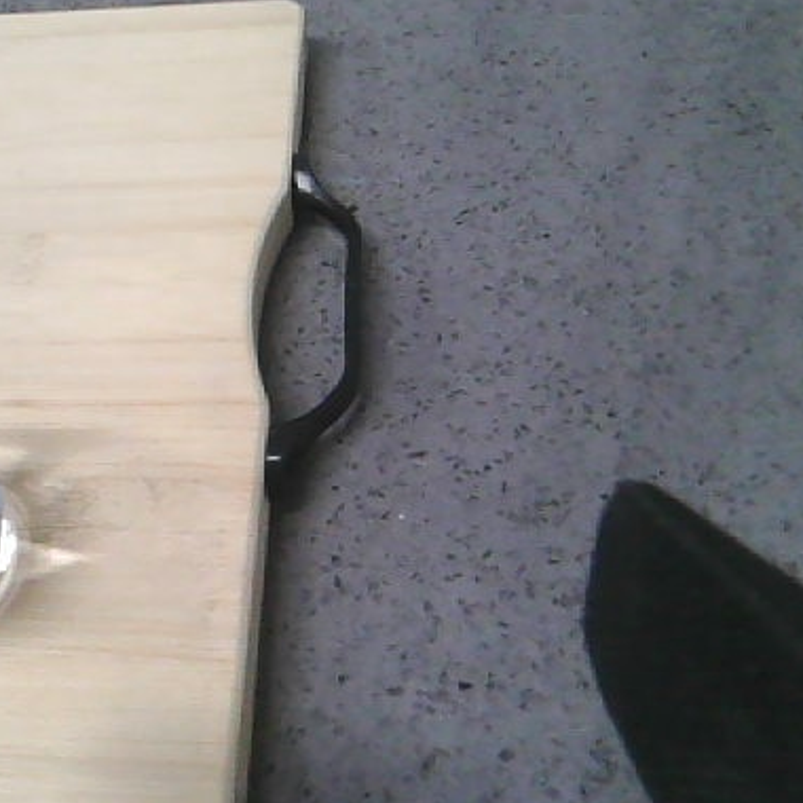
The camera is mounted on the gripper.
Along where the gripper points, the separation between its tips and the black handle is 11 cm.
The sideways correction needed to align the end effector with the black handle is 1 cm to the right.
